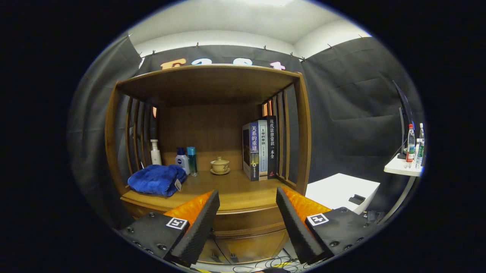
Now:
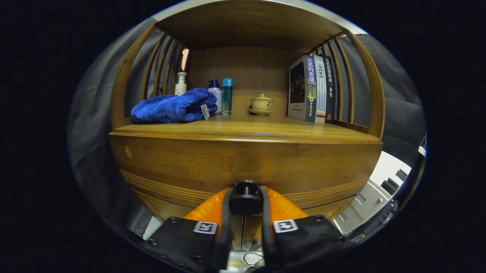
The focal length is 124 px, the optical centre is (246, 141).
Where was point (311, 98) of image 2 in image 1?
[254, 164]
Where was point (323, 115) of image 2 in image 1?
[265, 174]
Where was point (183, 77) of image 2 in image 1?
[156, 144]
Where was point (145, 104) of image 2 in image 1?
[136, 179]
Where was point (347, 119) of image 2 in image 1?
[284, 175]
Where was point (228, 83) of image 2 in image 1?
[192, 152]
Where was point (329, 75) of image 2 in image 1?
[272, 138]
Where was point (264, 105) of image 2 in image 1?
[221, 168]
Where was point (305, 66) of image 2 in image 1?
[249, 135]
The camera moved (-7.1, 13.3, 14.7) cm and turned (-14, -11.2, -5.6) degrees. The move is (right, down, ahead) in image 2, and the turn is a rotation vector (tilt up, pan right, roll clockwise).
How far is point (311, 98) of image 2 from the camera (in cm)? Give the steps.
Same point in image 1: (254, 164)
Lens distortion: too large to triangulate
Depth: about 29.9 cm
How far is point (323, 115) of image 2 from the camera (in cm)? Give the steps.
Same point in image 1: (265, 174)
Lens distortion: too large to triangulate
Depth: about 30.9 cm
